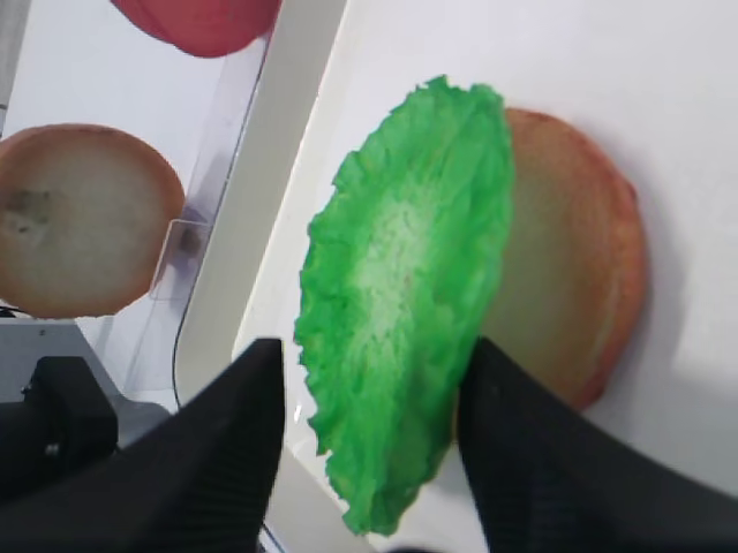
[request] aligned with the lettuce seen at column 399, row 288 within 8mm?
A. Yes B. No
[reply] B
